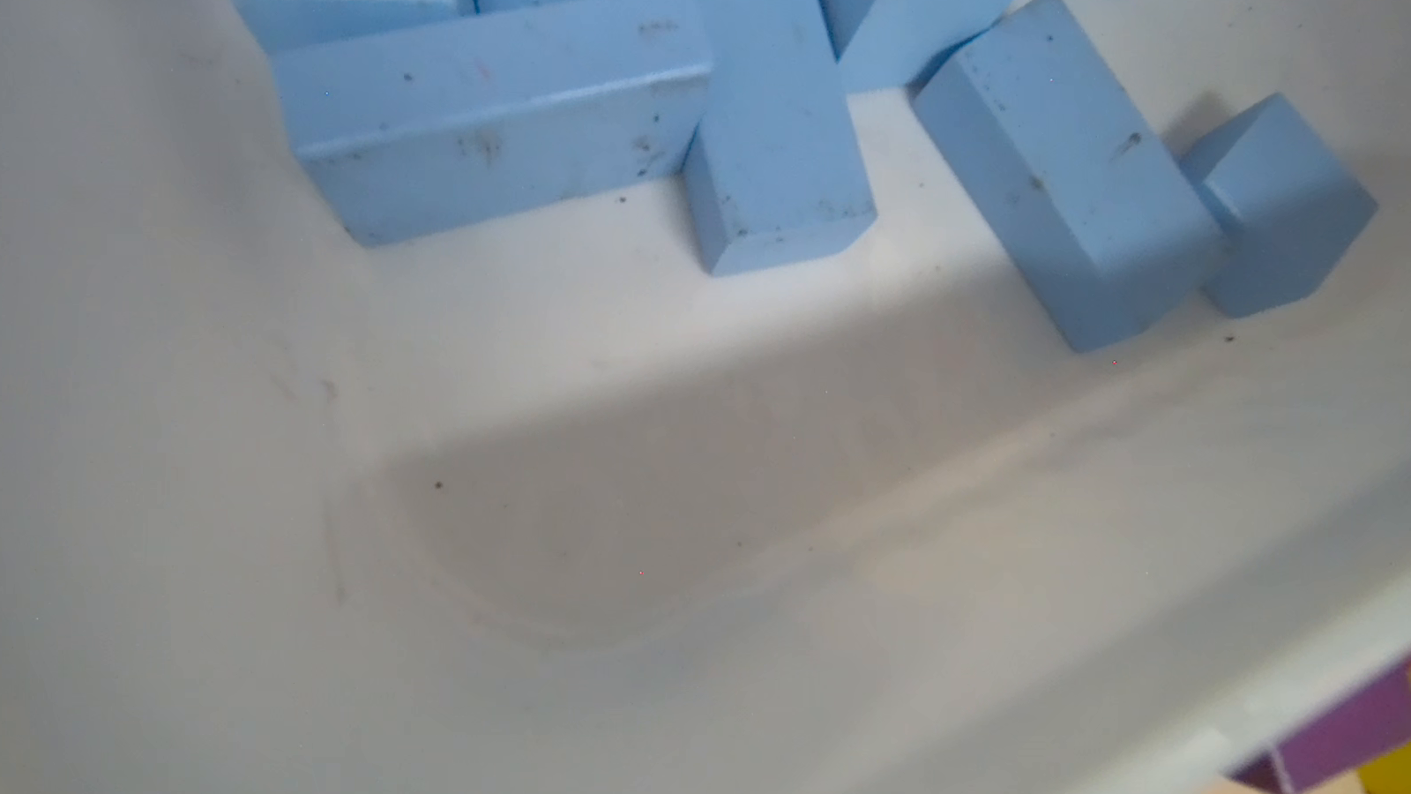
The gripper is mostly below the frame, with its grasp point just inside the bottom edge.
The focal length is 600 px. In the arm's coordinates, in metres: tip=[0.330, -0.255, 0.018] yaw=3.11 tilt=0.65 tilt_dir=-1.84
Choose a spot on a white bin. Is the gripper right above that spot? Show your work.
White bin: at (506, 597)
Spot straight below the gripper: (641, 757)
Gap right in the picture: about -0.024 m
Gap up in the picture: about 0.025 m
Picture right, in the arm's axes = (cos(yaw), sin(yaw)) = (cos(3.11), sin(3.11)) = (-1.000, 0.032)
Picture up, in the arm's axes = (-sin(yaw), cos(yaw)) = (-0.032, -1.000)
Move = gap right * picture right + gap up * picture up = -0.024 * (-1.000, 0.032) + 0.025 * (-0.032, -1.000) = (0.023, -0.026) m
Target = tip + move = (0.330, -0.255) + (0.023, -0.026) = (0.353, -0.281) m
Length of the move = sqrt(0.023^2 + (-0.026)^2) = 0.035 m
Lined up (within 0.02 m)? 0.035 >= 0.02, so no
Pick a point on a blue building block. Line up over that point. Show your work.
Blue building block: at (1112, 237)
Spot straight below the gripper: (641, 757)
Gap right in the picture: about 0.086 m
Gap up in the picture: about 0.086 m
Picture right, in the arm's axes = (cos(yaw), sin(yaw)) = (cos(3.11), sin(3.11)) = (-1.000, 0.032)
Picture up, in the arm's axes = (-sin(yaw), cos(yaw)) = (-0.032, -1.000)
Move = gap right * picture right + gap up * picture up = 0.086 * (-1.000, 0.032) + 0.086 * (-0.032, -1.000) = (-0.089, -0.083) m
Target = tip + move = (0.330, -0.255) + (-0.089, -0.083) = (0.241, -0.338) m
Length of the move = sqrt((-0.089)^2 + (-0.083)^2) = 0.122 m
Lined up already (within 0.02 m)? 0.122 >= 0.02, so no
